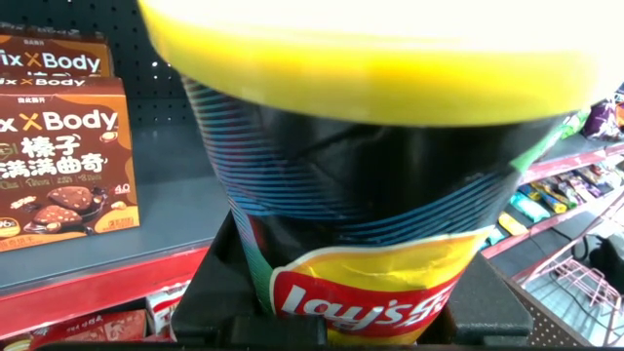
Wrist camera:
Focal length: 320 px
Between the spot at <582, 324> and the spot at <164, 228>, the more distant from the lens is the spot at <582, 324>.
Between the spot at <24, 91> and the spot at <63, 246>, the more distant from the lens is the spot at <63, 246>.
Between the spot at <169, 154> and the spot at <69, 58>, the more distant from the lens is the spot at <169, 154>.
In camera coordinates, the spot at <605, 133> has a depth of 110 centimetres.
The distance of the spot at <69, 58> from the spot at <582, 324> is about 221 centimetres.
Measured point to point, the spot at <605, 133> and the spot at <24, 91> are 152 centimetres apart.
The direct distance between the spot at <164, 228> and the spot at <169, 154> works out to 15 centimetres.
